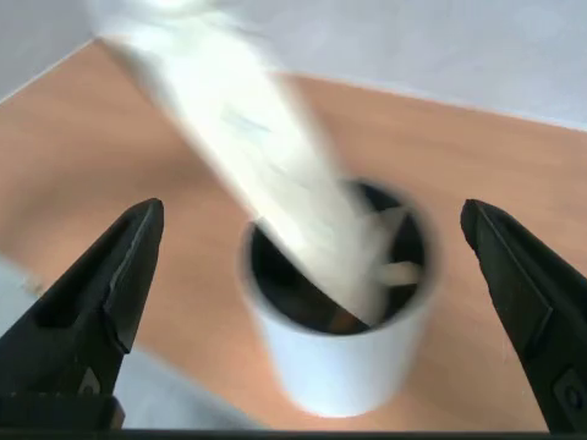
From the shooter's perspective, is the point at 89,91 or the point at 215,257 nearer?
the point at 215,257

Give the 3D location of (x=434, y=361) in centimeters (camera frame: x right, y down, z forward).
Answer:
(14.8, 14.8, 42.1)

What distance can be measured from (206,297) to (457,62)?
1.662 ft

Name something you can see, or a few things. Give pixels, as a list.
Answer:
- blade (263, 171)

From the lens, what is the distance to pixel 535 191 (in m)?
0.537

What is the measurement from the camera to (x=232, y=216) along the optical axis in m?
0.591

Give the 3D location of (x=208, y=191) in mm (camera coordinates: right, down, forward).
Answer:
(-135, -46, 633)

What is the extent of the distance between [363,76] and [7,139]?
74.9 centimetres

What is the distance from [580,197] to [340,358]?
424 mm

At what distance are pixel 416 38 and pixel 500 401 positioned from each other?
510mm

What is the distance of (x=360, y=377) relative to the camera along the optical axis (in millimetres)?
329

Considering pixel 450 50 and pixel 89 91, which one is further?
pixel 89 91

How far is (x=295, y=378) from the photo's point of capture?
361mm

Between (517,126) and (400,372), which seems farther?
(517,126)

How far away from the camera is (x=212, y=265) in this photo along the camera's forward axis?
540 millimetres

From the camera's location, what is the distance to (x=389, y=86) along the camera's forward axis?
27.84 inches

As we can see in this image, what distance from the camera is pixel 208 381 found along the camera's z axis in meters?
0.443

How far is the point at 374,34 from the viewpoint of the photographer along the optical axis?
2.118 ft
